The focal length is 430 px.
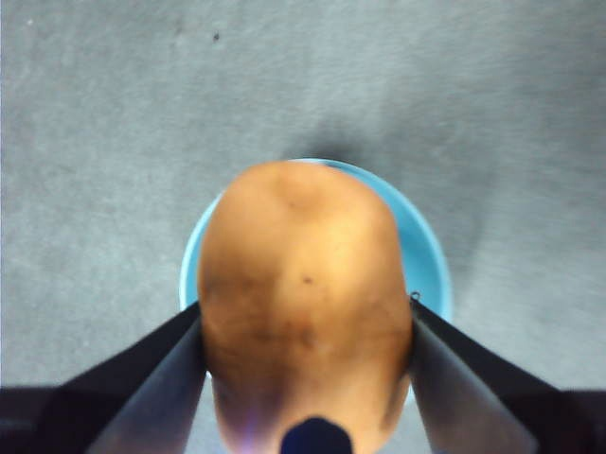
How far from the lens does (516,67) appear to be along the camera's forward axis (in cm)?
23.1

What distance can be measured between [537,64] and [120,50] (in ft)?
0.804

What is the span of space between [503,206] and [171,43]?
218mm

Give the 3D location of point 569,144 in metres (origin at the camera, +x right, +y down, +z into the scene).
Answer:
(0.137, -0.043, 0.227)

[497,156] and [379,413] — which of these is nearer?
[379,413]

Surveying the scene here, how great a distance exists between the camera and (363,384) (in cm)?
9.8

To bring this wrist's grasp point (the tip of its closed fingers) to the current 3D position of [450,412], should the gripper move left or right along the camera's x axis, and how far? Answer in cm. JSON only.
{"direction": "right", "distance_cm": 3.2}

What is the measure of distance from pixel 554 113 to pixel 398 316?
0.183 m

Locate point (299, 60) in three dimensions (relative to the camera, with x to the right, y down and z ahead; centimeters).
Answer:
(-0.6, -9.7, 25.1)

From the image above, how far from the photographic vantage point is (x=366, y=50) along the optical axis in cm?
24.4

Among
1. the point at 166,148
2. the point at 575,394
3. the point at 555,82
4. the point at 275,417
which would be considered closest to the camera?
the point at 575,394

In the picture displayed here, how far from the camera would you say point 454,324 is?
238mm

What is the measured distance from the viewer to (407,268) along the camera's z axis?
21.8 cm

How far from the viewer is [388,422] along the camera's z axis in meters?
0.110

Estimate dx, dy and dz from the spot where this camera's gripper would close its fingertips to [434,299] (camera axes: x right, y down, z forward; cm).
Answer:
(6.1, 1.1, 7.7)

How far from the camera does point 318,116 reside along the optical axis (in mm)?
249

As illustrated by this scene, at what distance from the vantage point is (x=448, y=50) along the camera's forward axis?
0.777 feet

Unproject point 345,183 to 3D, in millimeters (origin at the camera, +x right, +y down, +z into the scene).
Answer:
(9, -11, 108)

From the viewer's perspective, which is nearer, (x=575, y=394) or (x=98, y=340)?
(x=575, y=394)

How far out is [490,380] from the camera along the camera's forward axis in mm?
85

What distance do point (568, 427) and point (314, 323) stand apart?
0.047 m

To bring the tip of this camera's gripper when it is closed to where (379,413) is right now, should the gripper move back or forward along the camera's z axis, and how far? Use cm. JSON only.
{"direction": "back", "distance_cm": 3.0}

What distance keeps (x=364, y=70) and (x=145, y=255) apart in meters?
0.174

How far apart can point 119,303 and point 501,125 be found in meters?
0.250

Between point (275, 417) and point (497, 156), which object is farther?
point (497, 156)

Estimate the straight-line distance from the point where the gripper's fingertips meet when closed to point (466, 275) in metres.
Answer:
0.134

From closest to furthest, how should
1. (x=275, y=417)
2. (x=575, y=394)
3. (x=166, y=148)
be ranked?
(x=575, y=394) < (x=275, y=417) < (x=166, y=148)
